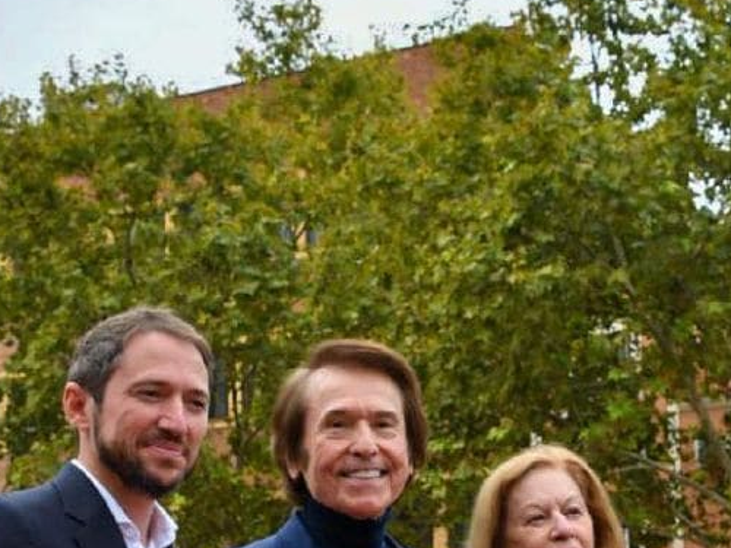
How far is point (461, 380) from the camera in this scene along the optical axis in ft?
70.5

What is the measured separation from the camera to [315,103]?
31.6 m

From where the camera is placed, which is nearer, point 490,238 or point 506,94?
point 490,238

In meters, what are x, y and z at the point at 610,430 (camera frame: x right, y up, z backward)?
(2.33, -1.49, -21.04)

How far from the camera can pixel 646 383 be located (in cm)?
2116

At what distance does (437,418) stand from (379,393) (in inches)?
671

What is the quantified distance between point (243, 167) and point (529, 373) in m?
7.62

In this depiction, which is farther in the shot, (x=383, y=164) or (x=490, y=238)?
(x=383, y=164)

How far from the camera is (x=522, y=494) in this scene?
4.99 metres

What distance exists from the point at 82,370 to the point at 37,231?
23.5m

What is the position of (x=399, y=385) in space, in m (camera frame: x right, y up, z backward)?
(0.08, -0.25, -4.94)

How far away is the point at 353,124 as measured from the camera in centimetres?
3075

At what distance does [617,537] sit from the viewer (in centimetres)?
511

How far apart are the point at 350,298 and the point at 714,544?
5.00 metres

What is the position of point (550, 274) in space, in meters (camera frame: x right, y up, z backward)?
(1.69, 0.00, -20.19)

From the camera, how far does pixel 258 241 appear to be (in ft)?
82.9

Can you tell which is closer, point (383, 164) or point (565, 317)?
point (565, 317)

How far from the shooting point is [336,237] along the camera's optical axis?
26071 millimetres

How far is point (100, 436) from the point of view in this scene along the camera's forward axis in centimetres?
449

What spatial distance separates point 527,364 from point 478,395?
666mm

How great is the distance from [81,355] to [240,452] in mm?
20809
